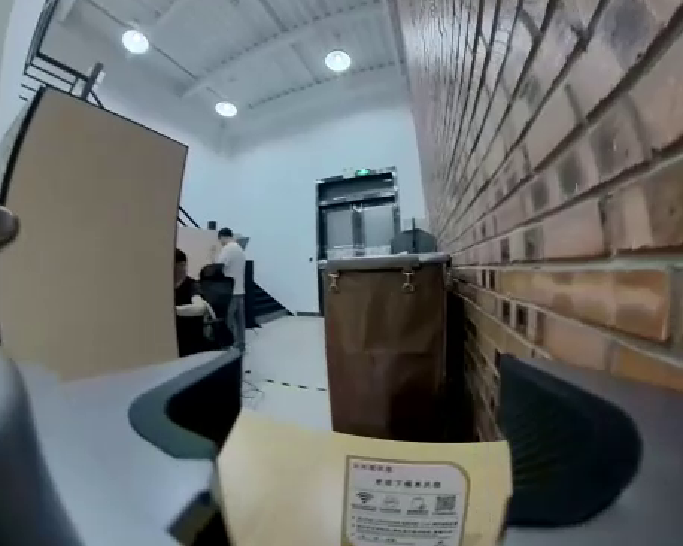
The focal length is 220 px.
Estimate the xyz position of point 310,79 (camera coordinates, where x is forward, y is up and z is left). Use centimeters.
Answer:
(428.6, 462.0, 86.8)

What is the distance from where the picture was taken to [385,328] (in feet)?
2.045

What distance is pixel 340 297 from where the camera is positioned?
679 millimetres

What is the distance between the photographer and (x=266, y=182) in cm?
508.3

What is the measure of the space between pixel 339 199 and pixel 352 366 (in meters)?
4.363

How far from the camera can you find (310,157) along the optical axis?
470.3cm

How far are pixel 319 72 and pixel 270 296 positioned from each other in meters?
5.367

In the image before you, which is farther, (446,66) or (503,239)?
(446,66)

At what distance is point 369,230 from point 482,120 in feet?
13.593

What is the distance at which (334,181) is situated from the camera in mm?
4593

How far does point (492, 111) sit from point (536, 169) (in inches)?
7.30

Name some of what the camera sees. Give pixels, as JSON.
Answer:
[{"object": "card stand", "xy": [406, 503]}]

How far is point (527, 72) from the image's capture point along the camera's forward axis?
0.152 m

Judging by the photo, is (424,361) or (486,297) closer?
(486,297)

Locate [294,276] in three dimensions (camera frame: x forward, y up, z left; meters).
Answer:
(4.946, -0.089, 1.034)

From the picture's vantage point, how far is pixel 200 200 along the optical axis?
488.6 cm

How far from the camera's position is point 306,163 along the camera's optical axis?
15.563ft

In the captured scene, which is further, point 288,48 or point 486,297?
point 288,48
